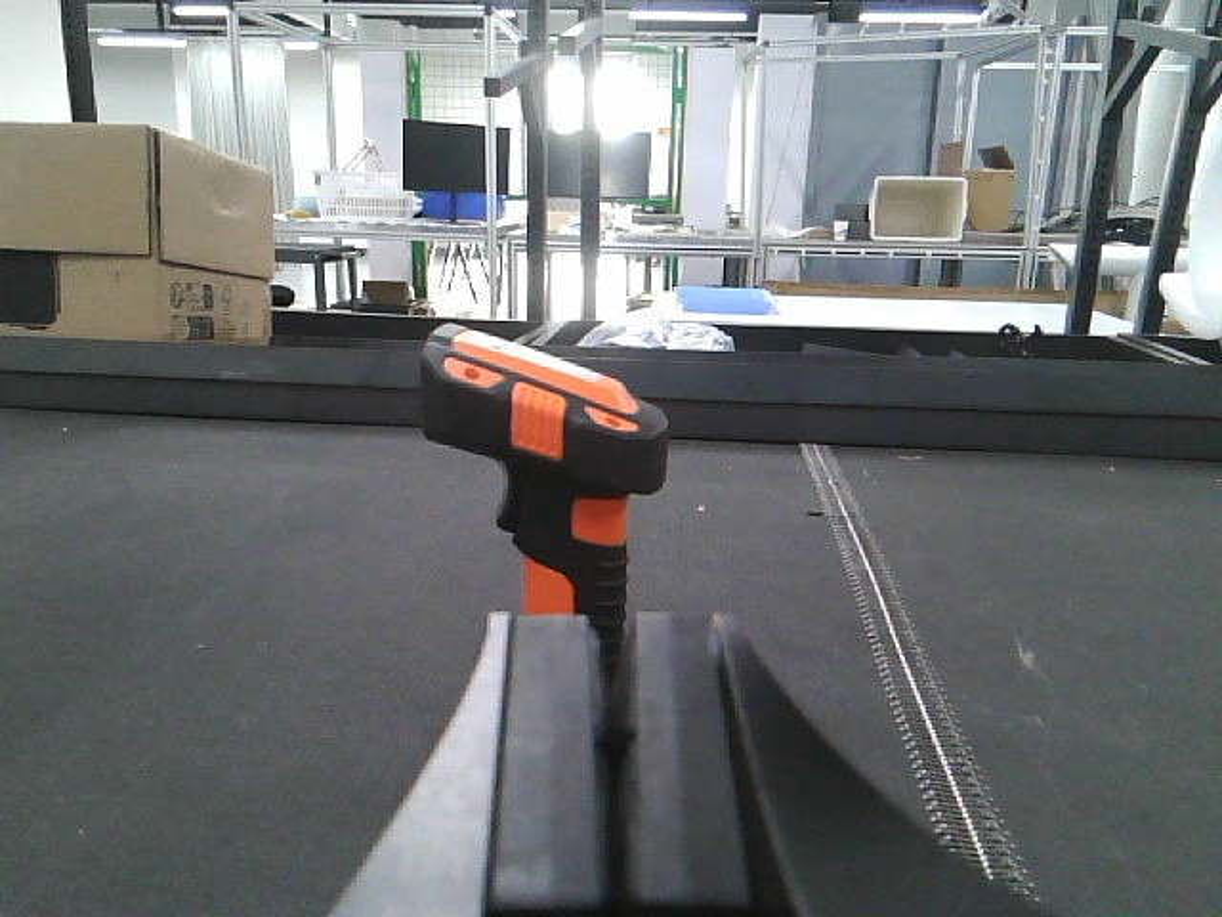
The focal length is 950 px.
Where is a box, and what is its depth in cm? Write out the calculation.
Position in the image: (134, 228)
Opposite edges: (137, 127), (137, 339)
Apparent size = 339 − 127 = 212 px
Actual size ≈ 21.3 cm
Depth = focal length × actual size ÷ apparent size = 950 × 21.3 ÷ 212 = 95.4 cm
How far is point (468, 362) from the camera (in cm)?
36.2
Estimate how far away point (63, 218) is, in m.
0.972
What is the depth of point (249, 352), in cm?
95.7
